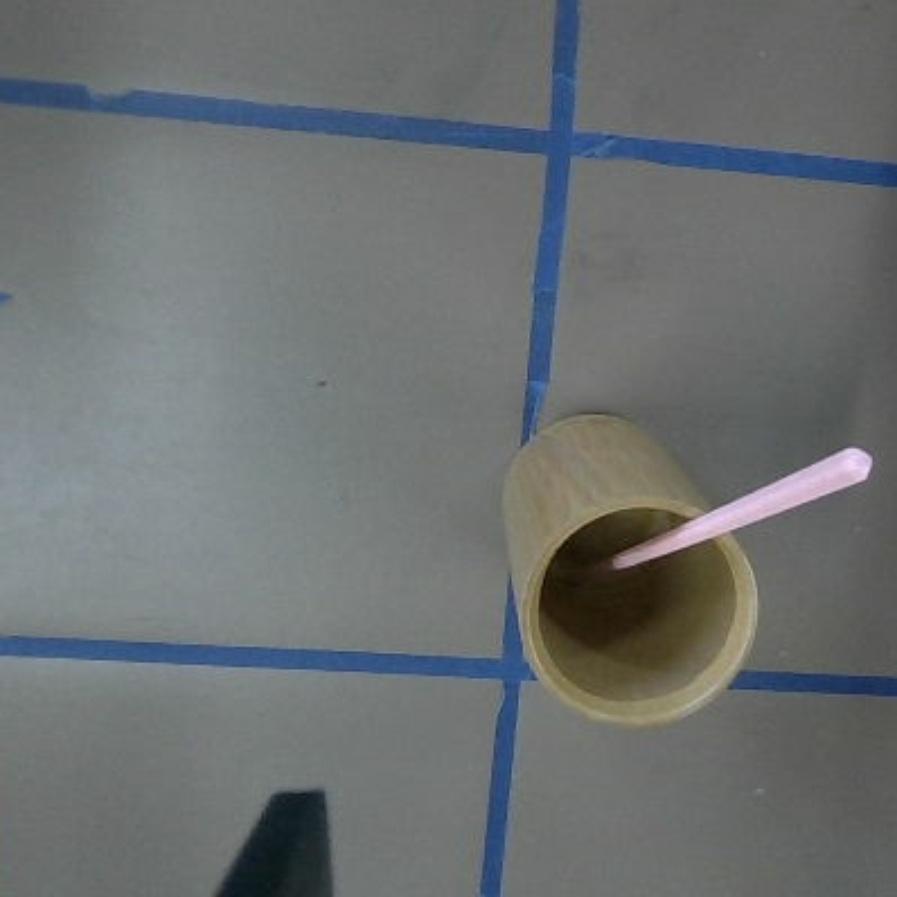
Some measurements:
Input: Which side edge, right or left, could the cylinder at (x=632, y=605) reach only after the longer sideways trip?
Output: left
Input: If the gripper sweeps from the far left of the camera view to the far right, does it pass the chopstick at (x=740, y=510) before or after passing its current position?
Output: after
